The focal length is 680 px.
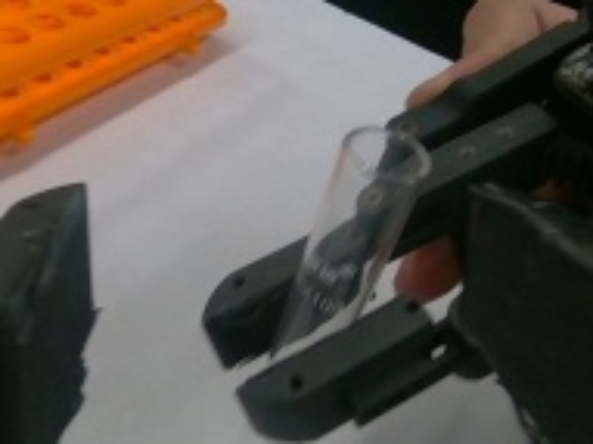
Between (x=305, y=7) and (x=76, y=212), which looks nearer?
(x=76, y=212)

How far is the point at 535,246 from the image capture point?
0.090 meters

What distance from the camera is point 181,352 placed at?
0.248m

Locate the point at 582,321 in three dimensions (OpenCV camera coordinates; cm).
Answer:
(3.2, 1.1, 8.2)

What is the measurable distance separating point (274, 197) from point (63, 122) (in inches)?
4.40

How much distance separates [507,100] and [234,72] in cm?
26.5

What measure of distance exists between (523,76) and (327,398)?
9.2 centimetres

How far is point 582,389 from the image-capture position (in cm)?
8.2

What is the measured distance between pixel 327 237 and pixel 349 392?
0.030m

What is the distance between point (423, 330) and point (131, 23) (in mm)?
258

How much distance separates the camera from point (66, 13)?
30.7 centimetres

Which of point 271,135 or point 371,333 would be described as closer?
point 371,333

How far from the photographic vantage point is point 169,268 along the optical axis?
0.276m

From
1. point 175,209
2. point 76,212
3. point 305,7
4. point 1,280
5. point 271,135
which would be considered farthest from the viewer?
point 305,7

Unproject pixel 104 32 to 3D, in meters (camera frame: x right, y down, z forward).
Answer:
(-0.093, -0.091, 0.315)

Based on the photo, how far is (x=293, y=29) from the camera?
478mm

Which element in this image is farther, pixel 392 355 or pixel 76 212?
pixel 392 355

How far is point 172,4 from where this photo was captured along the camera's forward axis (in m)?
0.356

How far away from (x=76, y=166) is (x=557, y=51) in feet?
0.707

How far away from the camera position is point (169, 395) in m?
0.233

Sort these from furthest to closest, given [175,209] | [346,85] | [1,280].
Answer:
[346,85]
[175,209]
[1,280]

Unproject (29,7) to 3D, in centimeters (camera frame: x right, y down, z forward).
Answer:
(-12.5, -10.1, 30.3)

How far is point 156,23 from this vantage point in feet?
1.155
